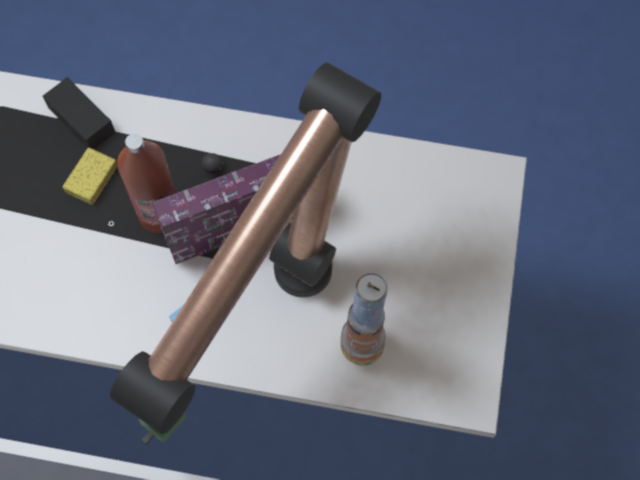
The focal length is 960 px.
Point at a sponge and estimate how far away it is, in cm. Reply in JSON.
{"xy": [90, 176], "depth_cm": 196.1}
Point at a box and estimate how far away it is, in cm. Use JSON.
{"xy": [79, 114], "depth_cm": 199.5}
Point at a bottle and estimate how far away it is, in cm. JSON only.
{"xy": [145, 178], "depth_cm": 173.3}
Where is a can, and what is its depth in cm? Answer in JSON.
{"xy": [369, 300], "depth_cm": 155.8}
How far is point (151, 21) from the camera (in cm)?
318.9
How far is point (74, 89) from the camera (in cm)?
201.8
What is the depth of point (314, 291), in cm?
187.9
